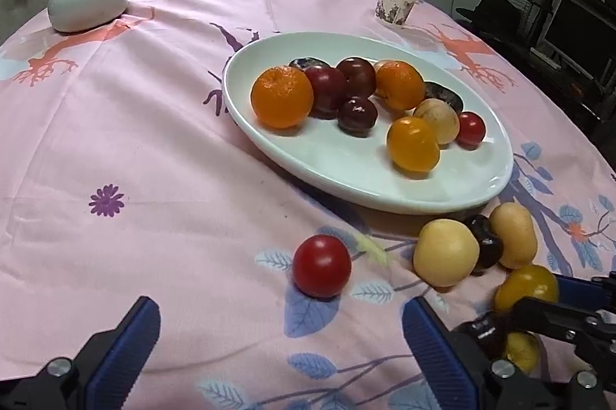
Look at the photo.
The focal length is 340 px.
required jaw opening for the small red tomato seen at (x=321, y=263) - 0.03 m
distant one of the small red tomato seen at (x=321, y=263), the white plate - the white plate
the orange seen at (x=281, y=96) measured width - 0.05 m
the small red tomato seen at (x=321, y=263) ↔ the white plate seen at (x=350, y=167) distance - 0.10 m
sensor-to-orange seen at (x=281, y=96) distance - 0.22 m
